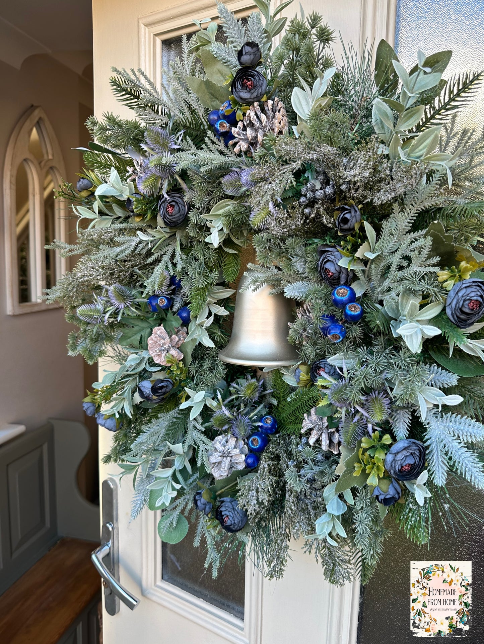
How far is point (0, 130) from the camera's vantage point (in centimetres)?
200

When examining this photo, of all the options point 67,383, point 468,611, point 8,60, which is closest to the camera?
point 468,611

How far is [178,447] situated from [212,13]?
802 millimetres

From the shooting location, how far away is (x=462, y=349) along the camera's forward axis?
1.36ft

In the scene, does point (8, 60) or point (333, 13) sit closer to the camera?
point (333, 13)

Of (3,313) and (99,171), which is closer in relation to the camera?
(99,171)

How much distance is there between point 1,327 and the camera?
2047 millimetres

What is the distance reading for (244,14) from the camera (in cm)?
74

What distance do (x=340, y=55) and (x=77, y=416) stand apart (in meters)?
2.69

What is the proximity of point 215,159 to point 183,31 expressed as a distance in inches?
19.4

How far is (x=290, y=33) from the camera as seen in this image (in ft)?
1.61

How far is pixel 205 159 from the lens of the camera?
1.61 ft

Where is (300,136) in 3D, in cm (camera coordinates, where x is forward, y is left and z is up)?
(45, -7, 21)

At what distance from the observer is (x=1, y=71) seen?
1.95 metres

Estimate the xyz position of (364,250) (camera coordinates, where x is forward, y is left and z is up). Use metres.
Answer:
(0.43, -0.13, 0.08)

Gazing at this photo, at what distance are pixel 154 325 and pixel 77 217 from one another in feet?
1.16

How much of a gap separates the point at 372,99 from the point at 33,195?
242 centimetres

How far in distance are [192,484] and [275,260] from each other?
15.1 inches

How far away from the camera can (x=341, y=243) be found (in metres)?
0.46

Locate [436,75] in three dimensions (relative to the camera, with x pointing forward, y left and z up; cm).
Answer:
(42, -21, 26)

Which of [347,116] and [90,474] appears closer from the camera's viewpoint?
[347,116]

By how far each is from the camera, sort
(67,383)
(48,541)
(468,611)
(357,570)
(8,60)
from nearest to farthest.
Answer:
(357,570) < (468,611) < (8,60) < (48,541) < (67,383)

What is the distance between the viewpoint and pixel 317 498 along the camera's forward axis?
20.4 inches
